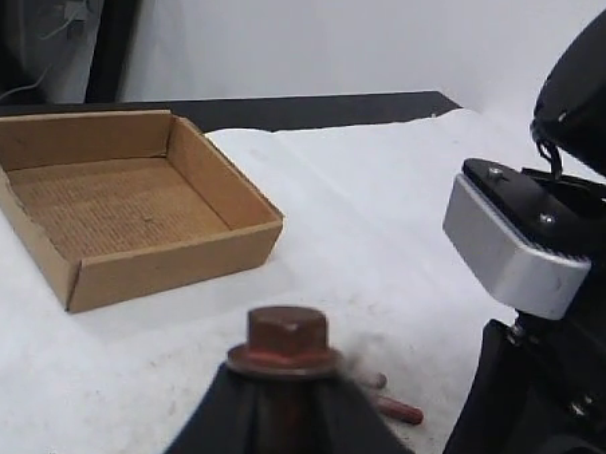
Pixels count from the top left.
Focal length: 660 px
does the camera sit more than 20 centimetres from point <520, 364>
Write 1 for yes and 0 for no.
1
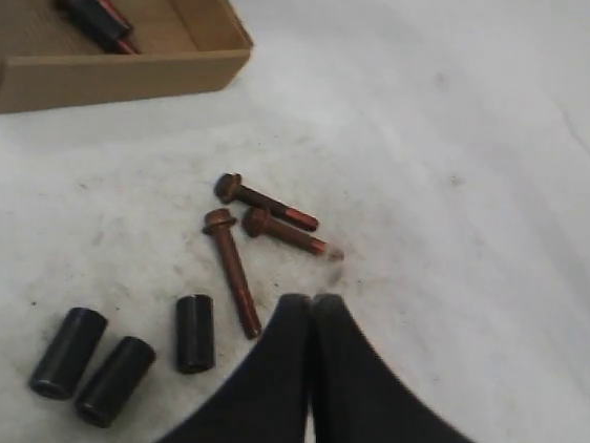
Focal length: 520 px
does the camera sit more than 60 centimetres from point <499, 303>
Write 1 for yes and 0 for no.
0
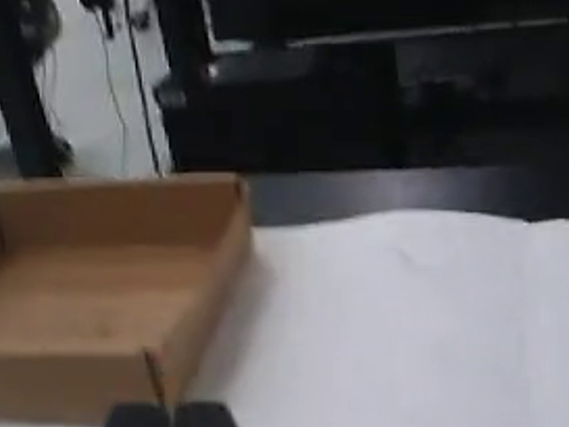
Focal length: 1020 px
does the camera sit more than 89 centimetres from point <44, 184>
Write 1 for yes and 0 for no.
0
